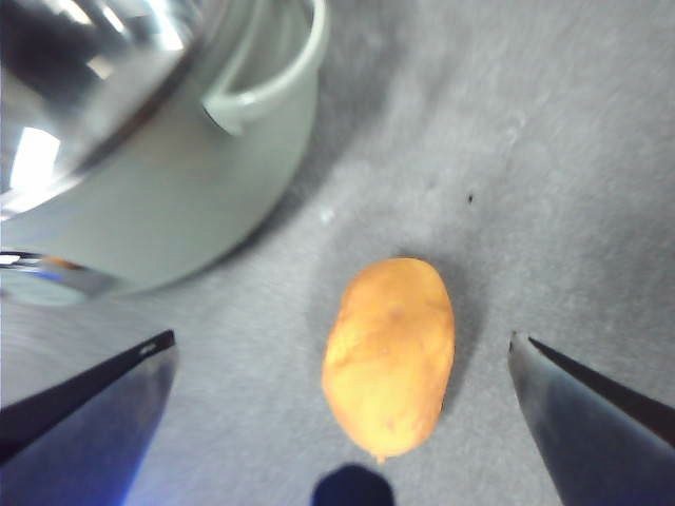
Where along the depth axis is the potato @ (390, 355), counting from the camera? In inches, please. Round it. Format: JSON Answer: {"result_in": 8}
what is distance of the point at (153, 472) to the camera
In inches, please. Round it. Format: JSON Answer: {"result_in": 11}
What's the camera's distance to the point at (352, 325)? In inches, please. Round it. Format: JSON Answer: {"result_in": 9}
